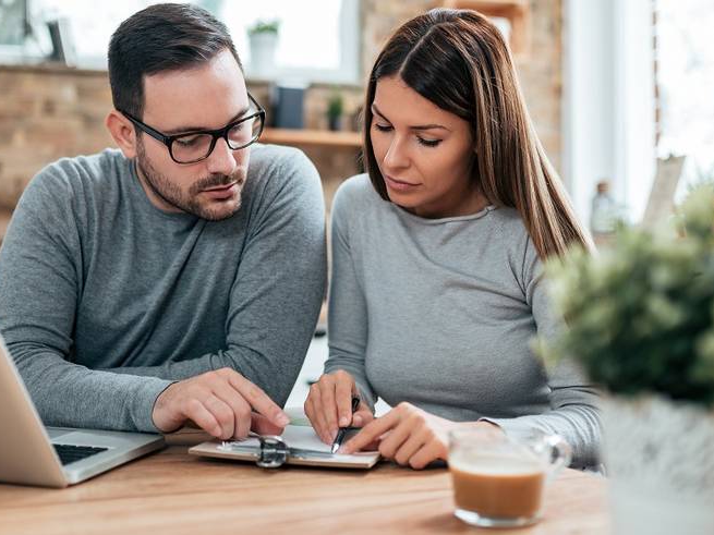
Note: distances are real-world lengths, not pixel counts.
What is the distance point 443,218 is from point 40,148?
2237 mm

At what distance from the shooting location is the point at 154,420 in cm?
111

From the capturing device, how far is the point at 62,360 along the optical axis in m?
1.29

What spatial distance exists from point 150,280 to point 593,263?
1.07m

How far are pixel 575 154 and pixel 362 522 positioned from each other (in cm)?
310

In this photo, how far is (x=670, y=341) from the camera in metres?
0.51

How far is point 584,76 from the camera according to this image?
12.2ft

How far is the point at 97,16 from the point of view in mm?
3499

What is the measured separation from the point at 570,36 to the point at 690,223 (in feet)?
11.0

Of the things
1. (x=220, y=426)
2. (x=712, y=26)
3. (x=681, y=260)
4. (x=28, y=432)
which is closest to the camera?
(x=681, y=260)

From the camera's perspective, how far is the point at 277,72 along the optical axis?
11.8ft

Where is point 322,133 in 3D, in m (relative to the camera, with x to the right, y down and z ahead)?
(-0.13, -0.51, 3.47)

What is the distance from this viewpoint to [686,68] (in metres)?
3.37

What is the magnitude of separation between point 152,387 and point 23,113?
2.45m

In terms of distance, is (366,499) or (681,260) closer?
(681,260)

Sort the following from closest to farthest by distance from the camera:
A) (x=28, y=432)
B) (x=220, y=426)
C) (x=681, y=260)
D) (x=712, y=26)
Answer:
1. (x=681, y=260)
2. (x=28, y=432)
3. (x=220, y=426)
4. (x=712, y=26)

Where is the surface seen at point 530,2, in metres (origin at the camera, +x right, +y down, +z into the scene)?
(0.70, -1.08, 3.77)

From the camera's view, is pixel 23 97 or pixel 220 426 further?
pixel 23 97

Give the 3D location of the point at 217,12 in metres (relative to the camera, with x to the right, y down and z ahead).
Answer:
(-0.56, -1.02, 3.63)

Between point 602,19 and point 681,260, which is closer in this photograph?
point 681,260

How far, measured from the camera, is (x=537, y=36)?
12.4 ft

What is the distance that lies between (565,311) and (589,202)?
3.22 meters

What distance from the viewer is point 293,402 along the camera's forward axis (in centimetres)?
276
